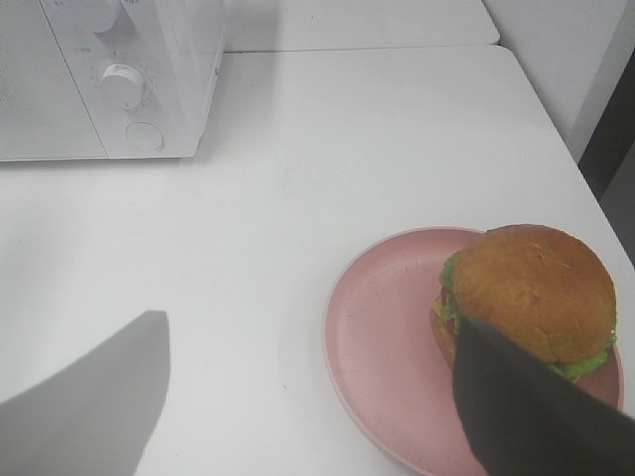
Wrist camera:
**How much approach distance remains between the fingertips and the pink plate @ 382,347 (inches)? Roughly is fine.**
9 in

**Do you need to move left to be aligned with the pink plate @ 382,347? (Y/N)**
N

